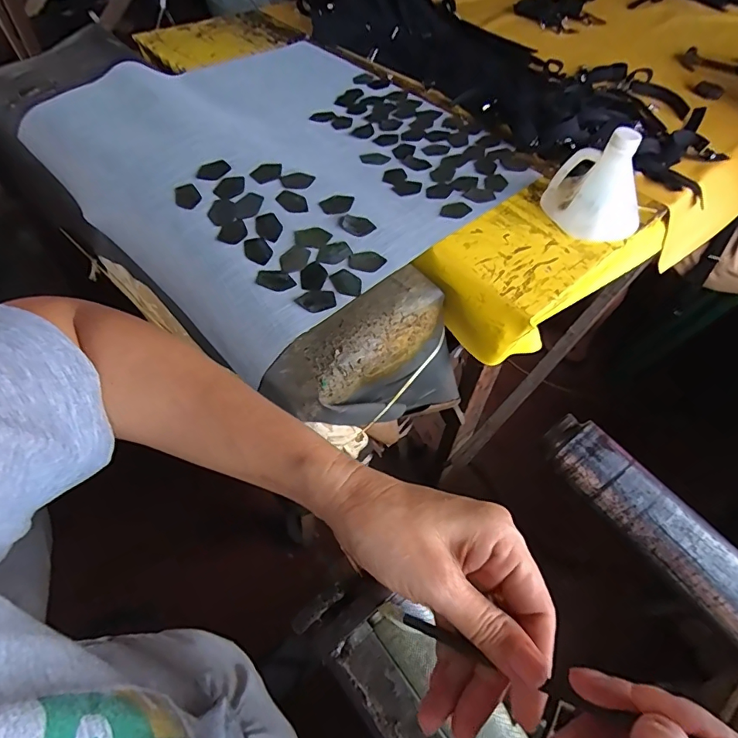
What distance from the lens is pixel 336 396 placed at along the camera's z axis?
62.2 cm

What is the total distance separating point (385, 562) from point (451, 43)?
53.54 inches

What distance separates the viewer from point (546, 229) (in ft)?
2.51

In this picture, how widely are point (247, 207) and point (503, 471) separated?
1406mm

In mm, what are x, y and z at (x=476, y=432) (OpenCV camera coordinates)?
(270, 161, 1147)

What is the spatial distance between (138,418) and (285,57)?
47.57 inches

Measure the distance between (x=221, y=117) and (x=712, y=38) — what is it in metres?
1.39

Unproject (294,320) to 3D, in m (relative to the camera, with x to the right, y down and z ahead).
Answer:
(-0.104, -0.067, 0.635)

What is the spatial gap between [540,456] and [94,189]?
1600mm

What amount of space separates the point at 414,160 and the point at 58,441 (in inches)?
32.12

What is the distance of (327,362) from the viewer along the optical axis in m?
0.61

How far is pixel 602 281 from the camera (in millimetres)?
805

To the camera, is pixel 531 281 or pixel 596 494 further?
pixel 531 281

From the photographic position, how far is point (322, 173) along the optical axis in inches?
30.44

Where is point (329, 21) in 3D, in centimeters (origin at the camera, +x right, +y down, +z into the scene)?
(-10.3, -92.1, 120.5)

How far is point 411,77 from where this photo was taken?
3.683ft

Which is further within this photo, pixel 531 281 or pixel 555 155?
pixel 555 155

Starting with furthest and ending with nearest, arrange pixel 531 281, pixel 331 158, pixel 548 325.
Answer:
pixel 548 325 > pixel 331 158 > pixel 531 281

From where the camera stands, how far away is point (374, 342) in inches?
25.06

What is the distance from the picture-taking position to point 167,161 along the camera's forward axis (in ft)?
2.56

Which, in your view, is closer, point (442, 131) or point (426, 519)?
point (426, 519)

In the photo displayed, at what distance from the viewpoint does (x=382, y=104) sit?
1.01m

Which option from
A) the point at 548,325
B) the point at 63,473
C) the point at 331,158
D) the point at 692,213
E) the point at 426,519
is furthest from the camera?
the point at 548,325
